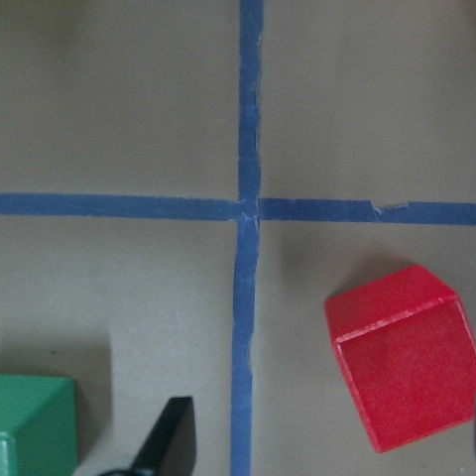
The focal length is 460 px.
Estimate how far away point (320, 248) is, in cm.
20.6
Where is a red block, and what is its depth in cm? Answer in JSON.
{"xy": [402, 337], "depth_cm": 16.6}
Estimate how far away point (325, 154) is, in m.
0.20
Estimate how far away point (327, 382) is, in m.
0.22
